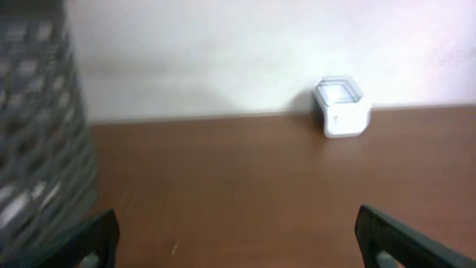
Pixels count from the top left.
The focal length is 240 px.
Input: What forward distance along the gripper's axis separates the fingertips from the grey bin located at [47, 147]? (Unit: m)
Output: 0.150m
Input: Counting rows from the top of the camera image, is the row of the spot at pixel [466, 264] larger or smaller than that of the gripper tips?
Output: larger
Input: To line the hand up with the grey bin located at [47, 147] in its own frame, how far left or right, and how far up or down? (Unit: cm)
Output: 20.3cm left, 5.2cm down
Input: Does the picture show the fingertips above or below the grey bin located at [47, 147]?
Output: below
